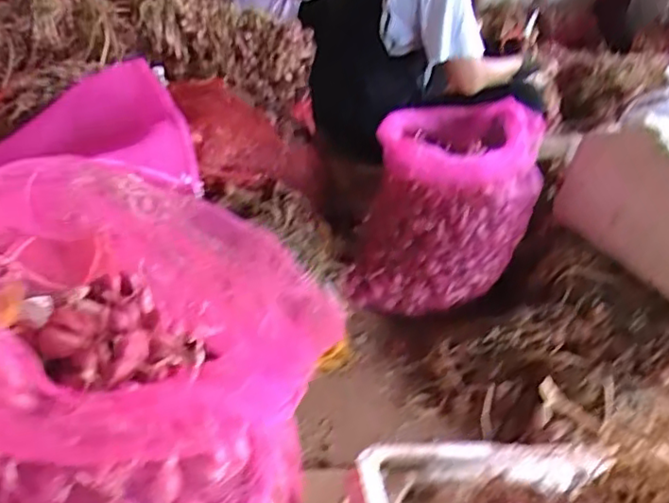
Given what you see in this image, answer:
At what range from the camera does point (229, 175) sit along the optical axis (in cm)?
143.8

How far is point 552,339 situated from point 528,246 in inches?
16.79

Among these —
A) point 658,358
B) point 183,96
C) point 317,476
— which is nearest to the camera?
point 317,476

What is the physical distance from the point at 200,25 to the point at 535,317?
4.606 feet

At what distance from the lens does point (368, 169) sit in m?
1.620

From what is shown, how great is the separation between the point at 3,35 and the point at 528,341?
1605 mm

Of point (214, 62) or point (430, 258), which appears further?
point (214, 62)

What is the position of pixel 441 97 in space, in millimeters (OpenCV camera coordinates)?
(270, -386, 1609)

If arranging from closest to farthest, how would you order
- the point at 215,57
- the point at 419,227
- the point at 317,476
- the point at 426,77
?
the point at 317,476
the point at 419,227
the point at 426,77
the point at 215,57

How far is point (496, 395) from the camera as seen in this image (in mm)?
1137

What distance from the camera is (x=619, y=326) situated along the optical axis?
1.206 metres

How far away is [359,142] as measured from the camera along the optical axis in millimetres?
1750

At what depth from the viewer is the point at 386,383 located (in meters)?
1.238

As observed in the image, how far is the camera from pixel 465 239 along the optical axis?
4.163 ft

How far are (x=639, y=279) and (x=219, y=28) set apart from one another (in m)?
1.458

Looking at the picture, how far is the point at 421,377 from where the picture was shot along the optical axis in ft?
4.017

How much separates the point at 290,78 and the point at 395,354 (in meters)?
1.190

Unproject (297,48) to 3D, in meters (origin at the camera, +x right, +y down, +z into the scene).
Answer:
(-0.126, -0.682, 2.153)

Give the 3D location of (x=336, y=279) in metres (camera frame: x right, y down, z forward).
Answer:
(0.005, 0.059, 1.357)

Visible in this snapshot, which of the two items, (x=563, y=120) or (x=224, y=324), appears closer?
(x=224, y=324)

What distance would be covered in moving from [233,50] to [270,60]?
0.427ft

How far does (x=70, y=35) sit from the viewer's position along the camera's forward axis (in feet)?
5.986

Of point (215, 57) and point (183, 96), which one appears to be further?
point (215, 57)
